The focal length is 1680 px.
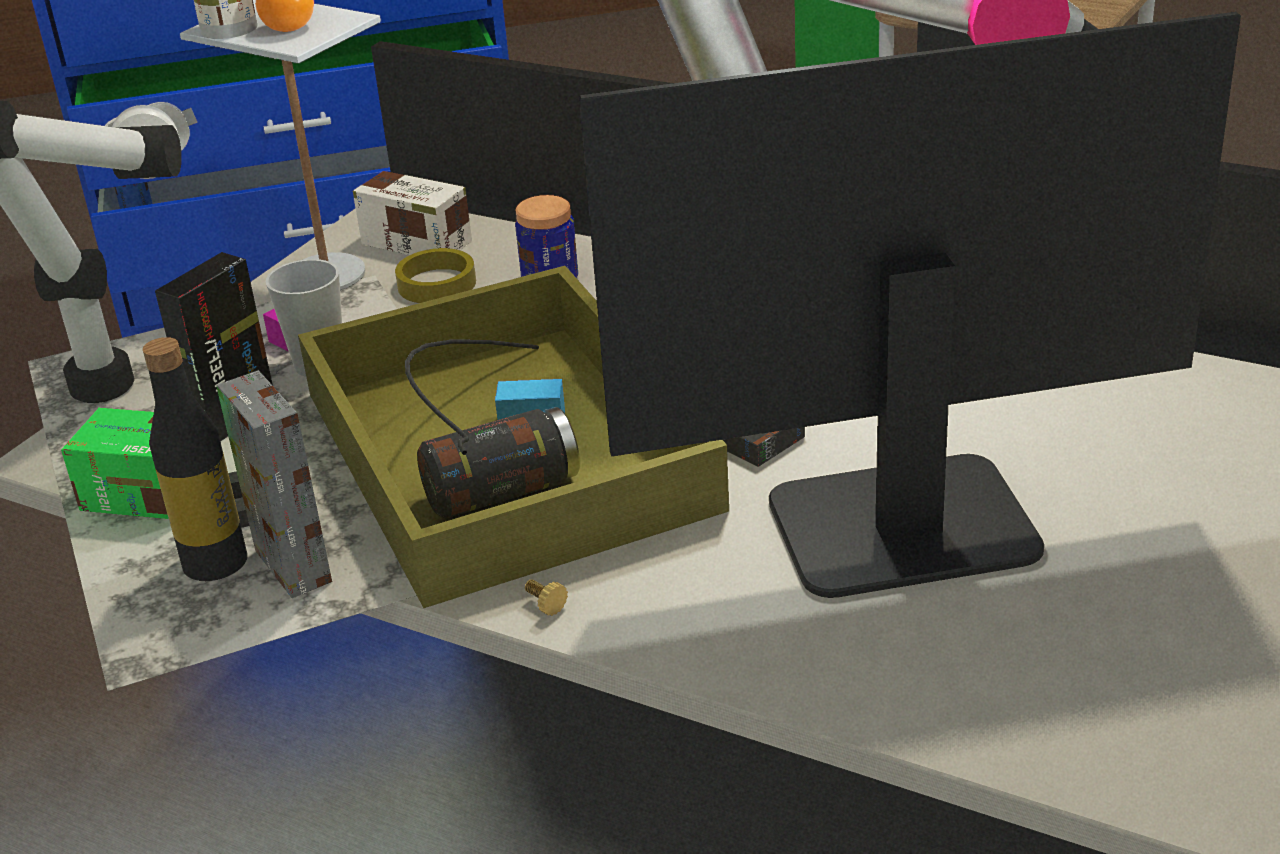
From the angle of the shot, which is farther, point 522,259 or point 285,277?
point 522,259

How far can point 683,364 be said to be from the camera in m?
1.39

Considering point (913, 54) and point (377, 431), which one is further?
point (377, 431)

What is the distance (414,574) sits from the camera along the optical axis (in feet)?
4.83

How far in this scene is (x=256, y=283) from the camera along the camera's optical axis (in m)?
2.01

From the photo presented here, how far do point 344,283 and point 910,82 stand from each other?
2.920 ft

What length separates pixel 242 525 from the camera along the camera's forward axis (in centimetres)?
159.2

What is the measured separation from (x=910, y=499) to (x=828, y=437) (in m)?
0.20

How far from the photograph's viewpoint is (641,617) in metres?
1.45

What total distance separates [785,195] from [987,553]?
38.2 cm

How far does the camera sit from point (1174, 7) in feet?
14.20

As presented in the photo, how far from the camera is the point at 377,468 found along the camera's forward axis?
1529mm

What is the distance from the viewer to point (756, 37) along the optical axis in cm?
433.4

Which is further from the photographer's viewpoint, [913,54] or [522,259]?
[522,259]

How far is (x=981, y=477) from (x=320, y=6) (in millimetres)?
909

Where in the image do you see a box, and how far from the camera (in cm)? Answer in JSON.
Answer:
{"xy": [214, 328], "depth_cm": 167.1}

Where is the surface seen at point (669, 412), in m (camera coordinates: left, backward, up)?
(-0.025, -1.415, 0.012)

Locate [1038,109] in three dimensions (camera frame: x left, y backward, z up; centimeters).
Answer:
(-31.4, -132.4, 25.1)
